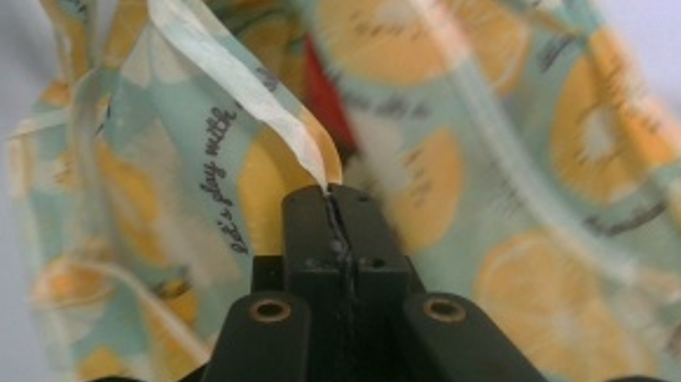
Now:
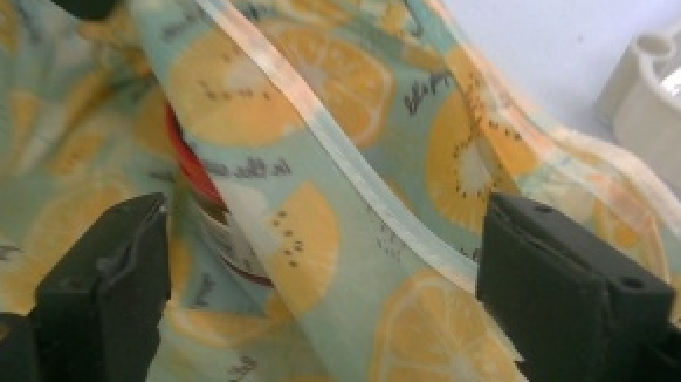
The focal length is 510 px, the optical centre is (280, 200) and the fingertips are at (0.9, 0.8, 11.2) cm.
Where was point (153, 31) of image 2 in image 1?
out of view
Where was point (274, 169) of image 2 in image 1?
[414, 111]
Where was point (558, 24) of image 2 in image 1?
[666, 28]
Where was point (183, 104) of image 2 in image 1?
[330, 35]
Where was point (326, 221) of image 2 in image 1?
[454, 168]
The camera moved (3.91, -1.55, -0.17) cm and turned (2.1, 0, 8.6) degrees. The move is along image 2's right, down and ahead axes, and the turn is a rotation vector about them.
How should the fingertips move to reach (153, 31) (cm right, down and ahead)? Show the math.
In image 1: out of view, so can't triangulate
Depth by eye ~ 16.6 cm
Right of the camera = (x - centre x) * depth / focal length = (153 - 280) * 16.6 / 510 = -4.1 cm
Down from the camera = (y - centre y) * depth / focal length = (31 - 200) * 16.6 / 510 = -5.5 cm
From the fingertips = (right, down, depth) - fingertips = (-4.1, -5.5, 16.6) - (0.9, 0.8, 11.2) = (-5.0, -6.3, 5.4) cm
Would closing now pinch that exact spot? no
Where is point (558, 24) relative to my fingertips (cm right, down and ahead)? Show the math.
In image 1: (666, 28)
Lens distortion: small
Corrected for the turn = (666, 28) rotated by (-2.1, 0, -8.6) degrees = (633, -6)
Shift in x = 633 - 558 = 75 px
Pixels from centre = 633 - 280 = 353 px
Depth = (focal length * move right - pixels from centre * move ahead) / shift = (510 * 3.91 - 353 * (-0.17)) / 75 = (1994.1 - (-60.01)) / 75 = 2054.11 / 75 = 27.4 cm
Right of the camera = (x - centre x) * depth / focal length = (558 - 280) * 27.4 / 510 = 14.9 cm
Down from the camera = (y - centre y) * depth / focal length = (24 - 200) * 27.4 / 510 = -9.5 cm
From the fingertips = (right, down, depth) - fingertips = (14.9, -9.5, 27.4) - (0.9, 0.8, 11.2) = (14.0, -10.3, 16.2) cm
Would closing now pinch that exact spot? no
